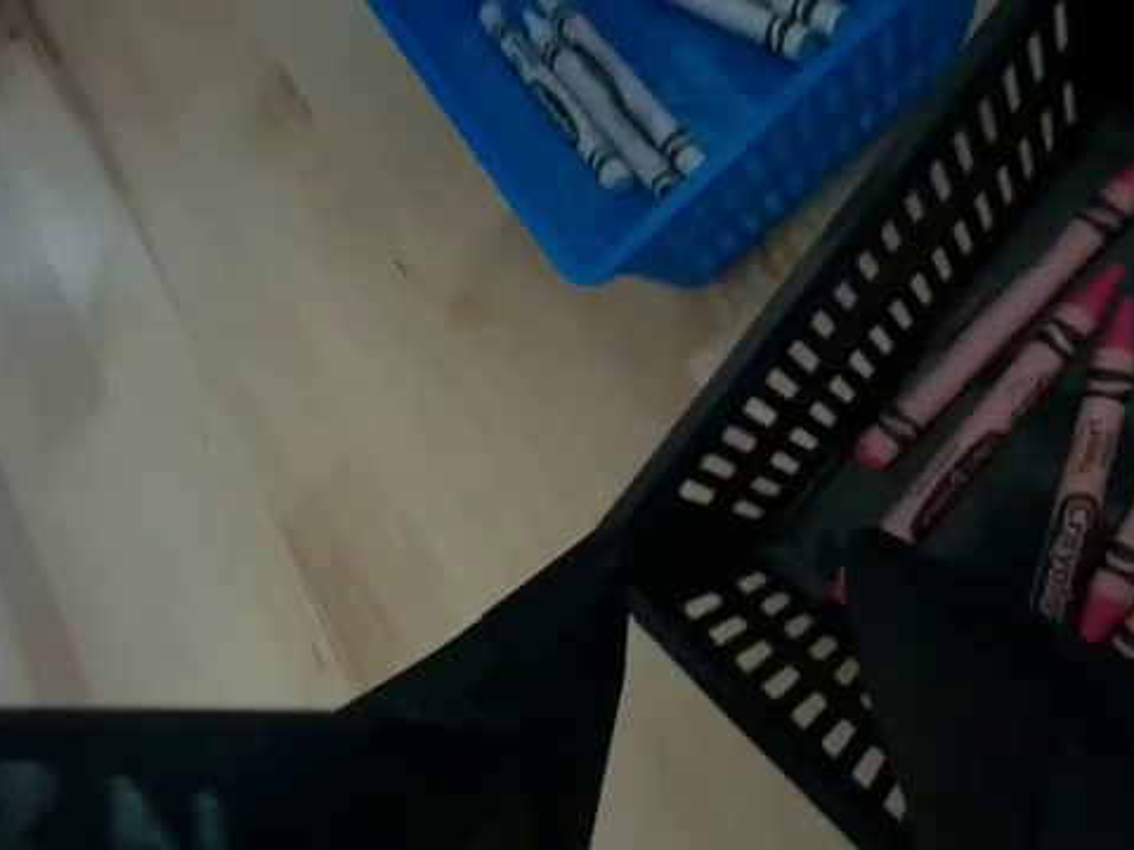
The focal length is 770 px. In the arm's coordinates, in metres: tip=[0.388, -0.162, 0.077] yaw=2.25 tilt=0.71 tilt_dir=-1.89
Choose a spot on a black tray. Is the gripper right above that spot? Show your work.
Black tray: at (813, 449)
Spot straight below the gripper: (857, 581)
Offset right in the image ≈ -0.005 m
Offset up in the image ≈ 0.029 m
Image right, in the arm's axes = (cos(yaw), sin(yaw)) = (cos(2.25), sin(2.25)) = (-0.628, 0.778)
Image up, in the arm's axes = (-sin(yaw), cos(yaw)) = (-0.778, -0.628)
Move = offset right · image right + offset up · image up = -0.005 · (-0.628, 0.778) + 0.029 · (-0.778, -0.628) = (-0.019, -0.022) m
New position = tip + move = (0.388, -0.162) + (-0.019, -0.022) = (0.369, -0.184) m
Length of the move = √((-0.019)² + (-0.022)²) = 0.029 m
Lined up (within 0.02 m)? 0.029 ≥ 0.02, so no
